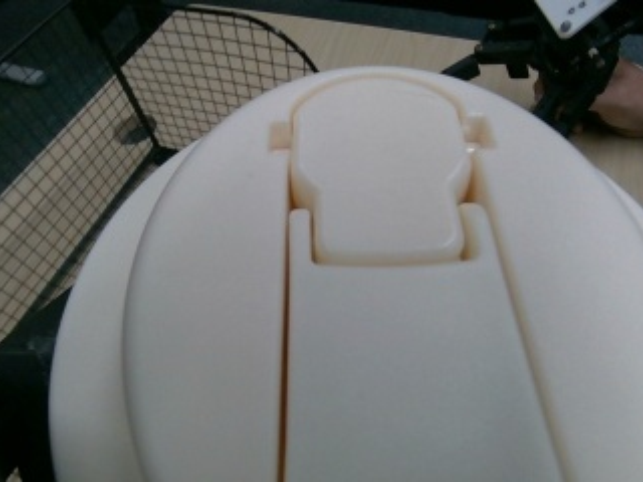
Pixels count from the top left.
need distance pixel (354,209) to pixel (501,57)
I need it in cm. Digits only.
38.3
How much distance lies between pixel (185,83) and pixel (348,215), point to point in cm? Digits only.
52.9
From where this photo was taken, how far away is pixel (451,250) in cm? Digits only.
6.5
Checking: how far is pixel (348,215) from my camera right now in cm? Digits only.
6.8
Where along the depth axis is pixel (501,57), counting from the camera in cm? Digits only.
38.2
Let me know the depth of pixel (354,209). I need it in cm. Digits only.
6.9
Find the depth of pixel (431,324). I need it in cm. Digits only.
5.8
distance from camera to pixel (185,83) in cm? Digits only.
53.1
